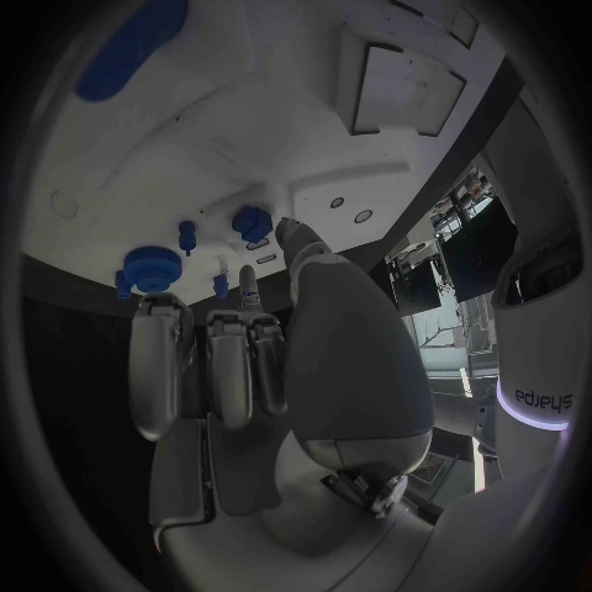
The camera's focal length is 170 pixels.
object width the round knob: 3 centimetres
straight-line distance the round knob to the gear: 10 centimetres
